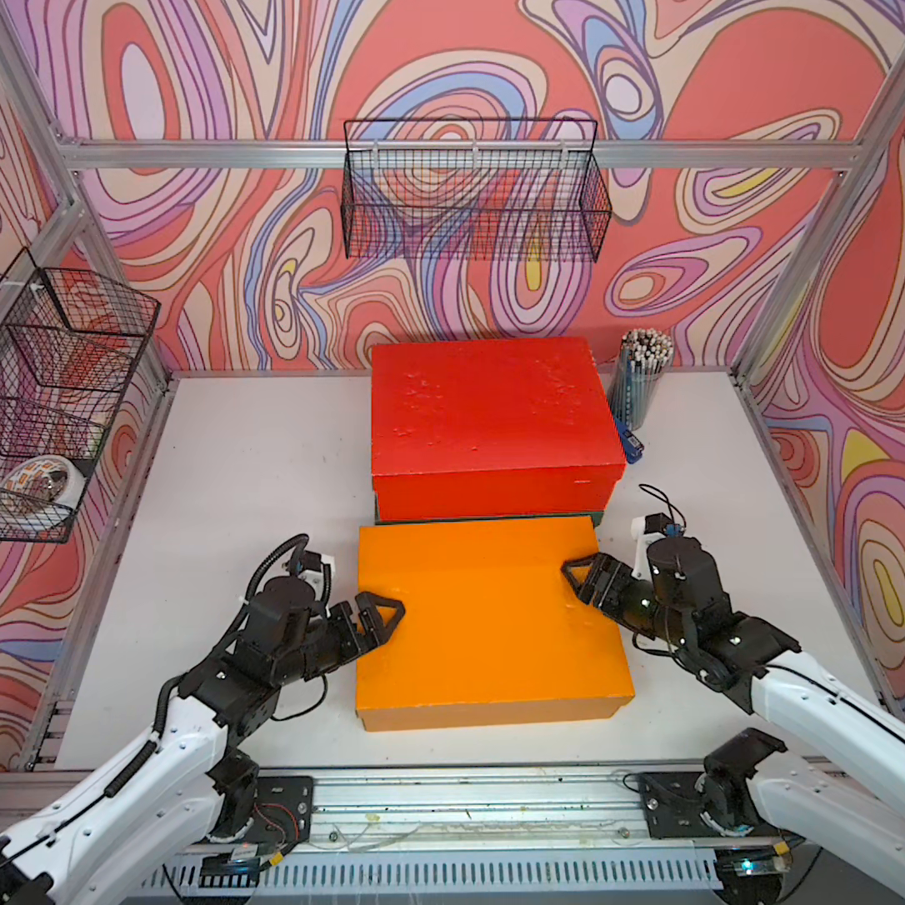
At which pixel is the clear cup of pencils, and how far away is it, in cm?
(645, 357), 100.1 cm
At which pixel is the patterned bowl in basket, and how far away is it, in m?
(40, 492), 0.709 m
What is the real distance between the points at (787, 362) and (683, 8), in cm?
63.5
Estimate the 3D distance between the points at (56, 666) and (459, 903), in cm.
65.7
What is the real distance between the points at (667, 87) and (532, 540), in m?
0.666
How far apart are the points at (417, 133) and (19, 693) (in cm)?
97.1
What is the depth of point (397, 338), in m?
1.213
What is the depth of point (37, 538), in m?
0.695
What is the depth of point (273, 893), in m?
0.708
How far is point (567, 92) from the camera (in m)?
0.874
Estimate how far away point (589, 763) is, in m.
0.799
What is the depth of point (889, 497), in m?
0.873
